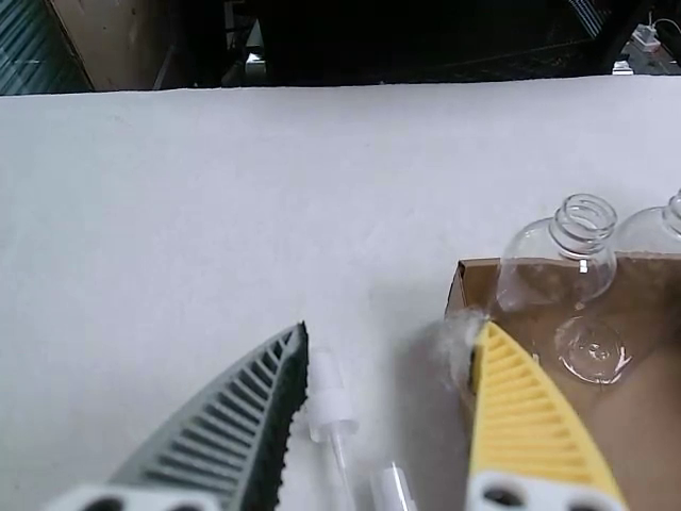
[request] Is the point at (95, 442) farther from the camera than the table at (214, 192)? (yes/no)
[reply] No
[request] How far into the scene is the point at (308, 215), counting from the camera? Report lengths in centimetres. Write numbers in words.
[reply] Thirty centimetres
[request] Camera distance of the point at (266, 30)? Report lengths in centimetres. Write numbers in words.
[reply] Fifty-two centimetres
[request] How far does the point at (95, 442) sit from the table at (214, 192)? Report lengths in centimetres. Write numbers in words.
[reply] Fifteen centimetres
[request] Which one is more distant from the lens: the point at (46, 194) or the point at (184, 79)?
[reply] The point at (184, 79)
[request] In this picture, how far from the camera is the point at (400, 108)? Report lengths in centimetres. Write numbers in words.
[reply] Thirty-five centimetres
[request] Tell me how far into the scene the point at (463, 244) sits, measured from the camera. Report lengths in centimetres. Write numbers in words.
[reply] Twenty-nine centimetres
